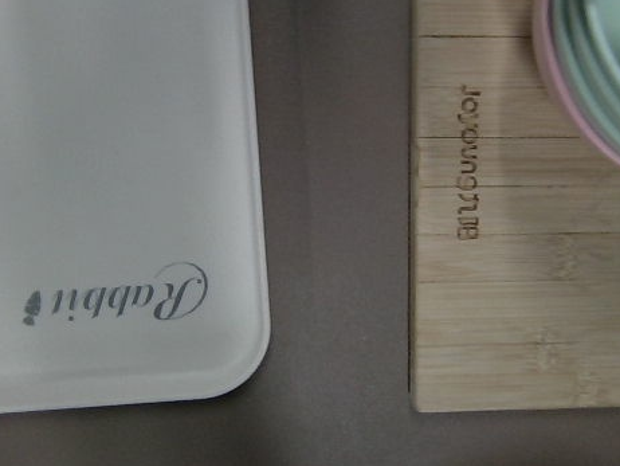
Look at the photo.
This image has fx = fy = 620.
**Question:** Would you say the surface at 360,404 sits under 200 mm away from the camera?
**Answer:** No

**Question:** Tell me how far into the scene the surface at 303,241 sits, measured from the camera. In mm, please.
**Answer:** 301

**Question:** what is distance between the surface at 303,241 and the surface at 360,404
In mm, please.
**Answer:** 88

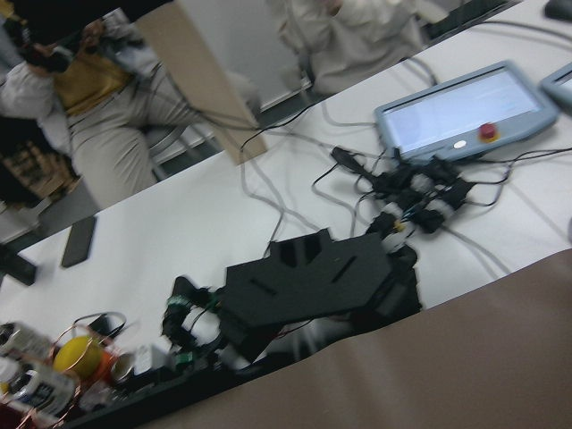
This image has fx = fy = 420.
**Question:** Would you say the surface at 416,171 sits under 2000 mm away from the camera?
**Answer:** Yes

**Question:** Tell me how far into the scene the surface at 38,408 sits, measured from the camera. In mm, please.
**Answer:** 554

**Question:** what is distance between the surface at 264,154 and the surface at 217,75
In mm, please.
**Answer:** 207

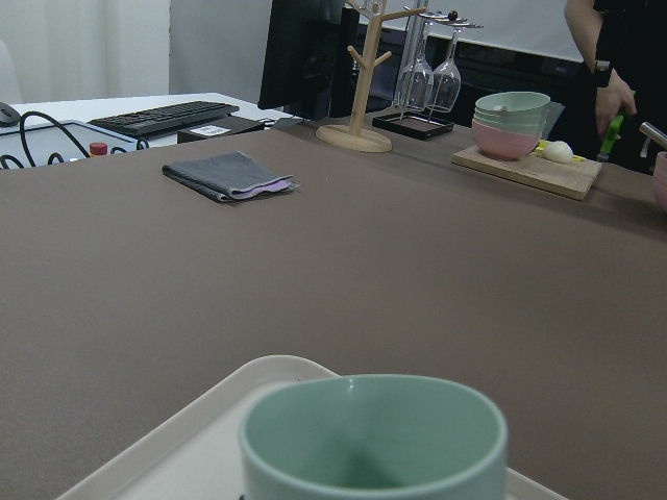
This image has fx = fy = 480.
**Question:** Would you say the surface at 574,308 sits under 580 mm away from the camera?
**Answer:** Yes

**Question:** Tell me how far into the scene the surface at 1,258 sits, measured from the camera. In mm, please.
**Answer:** 379

**Question:** what is distance between the surface at 1,258 and the surface at 431,388
In mm, please.
**Answer:** 365

